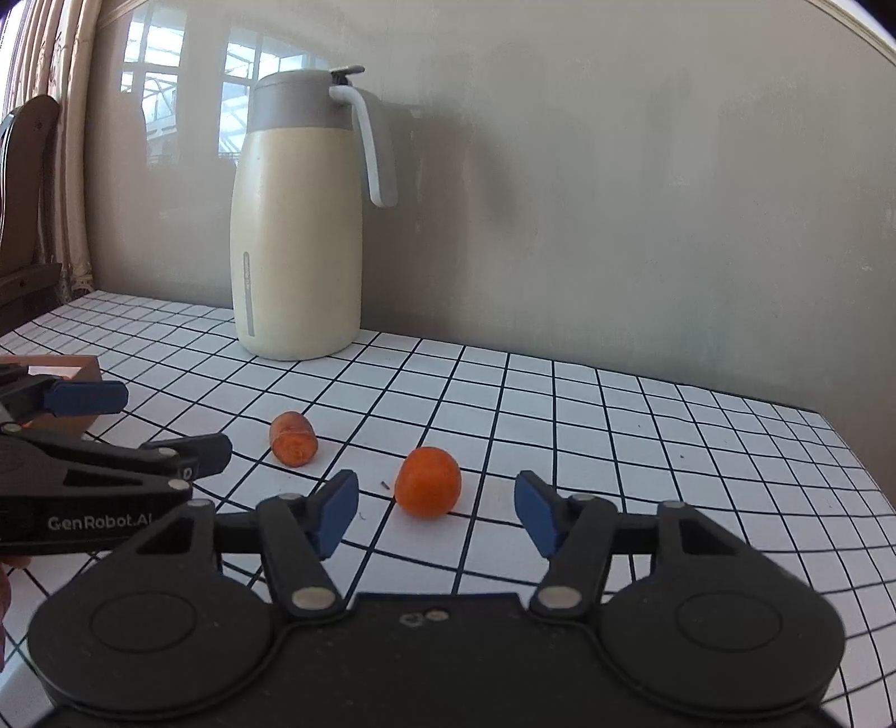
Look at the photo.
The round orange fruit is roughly 0.037 metres across.
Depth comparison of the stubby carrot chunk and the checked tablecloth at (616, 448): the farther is the checked tablecloth.
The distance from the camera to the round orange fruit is 0.216 metres.
